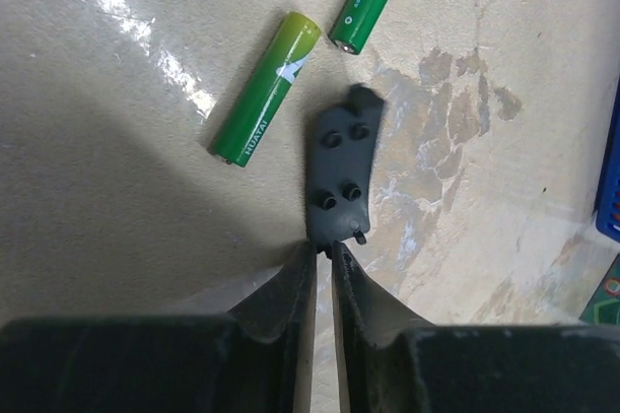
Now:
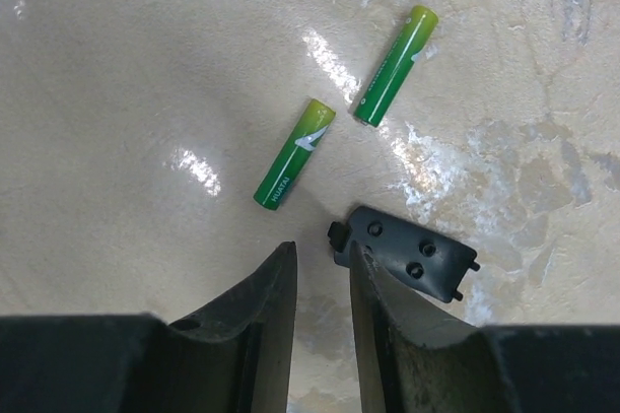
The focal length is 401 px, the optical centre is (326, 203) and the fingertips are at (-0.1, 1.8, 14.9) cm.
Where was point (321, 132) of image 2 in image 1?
[304, 59]
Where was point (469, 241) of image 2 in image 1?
[409, 178]
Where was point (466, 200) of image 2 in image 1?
[411, 137]
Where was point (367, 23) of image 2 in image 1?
out of view
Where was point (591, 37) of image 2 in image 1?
out of view
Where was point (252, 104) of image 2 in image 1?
[205, 12]
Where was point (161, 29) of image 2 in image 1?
out of view
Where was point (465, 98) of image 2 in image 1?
[423, 26]
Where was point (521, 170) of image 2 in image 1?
[451, 104]
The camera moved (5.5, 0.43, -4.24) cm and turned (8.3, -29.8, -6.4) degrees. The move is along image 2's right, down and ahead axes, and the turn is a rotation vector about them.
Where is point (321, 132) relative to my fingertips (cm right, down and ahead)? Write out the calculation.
Same point in image 1: (304, 59)
Lens distortion: small
Without the rotation = (304, 59) rotated by (-8.3, 29.8, 6.4) degrees = (539, 120)
Disparity in x = 539 - 321 = 218 px
Pixels from centre = 539 - 326 = 213 px
Depth = (focal length × move right - pixels from centre × move ahead) / disparity = (401 × 5.5 - 213 × (-4.24)) / 218 = (2205.5 - (-903.12)) / 218 = 3108.62 / 218 = 14.3 cm
Right of the camera = (x - centre x) × depth / focal length = (321 - 326) × 14.3 / 401 = -0.2 cm
Down from the camera = (y - centre y) × depth / focal length = (132 - 203) × 14.3 / 401 = -2.5 cm
Offset = (right, down, depth) - fingertips = (-0.2, -2.5, 14.3) - (-0.1, 1.8, 14.9) = (-0.1, -4.3, -0.6) cm
Is that point where the fingertips would close? no
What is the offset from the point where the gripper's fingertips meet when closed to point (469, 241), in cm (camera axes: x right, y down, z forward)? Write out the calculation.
Same point in image 1: (409, 178)
Lens distortion: small
Without the rotation = (409, 178) rotated by (-8.3, 29.8, 6.4) degrees = (681, 266)
Disparity in x = 681 - 469 = 212 px
Pixels from centre = 681 - 326 = 355 px
Depth = (focal length × move right - pixels from centre × move ahead) / disparity = (401 × 5.5 - 355 × (-4.24)) / 212 = (2205.5 - (-1505.2)) / 212 = 3710.7 / 212 = 17.5 cm
Right of the camera = (x - centre x) × depth / focal length = (469 - 326) × 17.5 / 401 = 6.2 cm
Down from the camera = (y - centre y) × depth / focal length = (241 - 203) × 17.5 / 401 = 1.7 cm
Offset = (right, down, depth) - fingertips = (6.2, 1.7, 17.5) - (-0.1, 1.8, 14.9) = (6.3, -0.1, 2.6) cm
Is that point where the fingertips would close? no
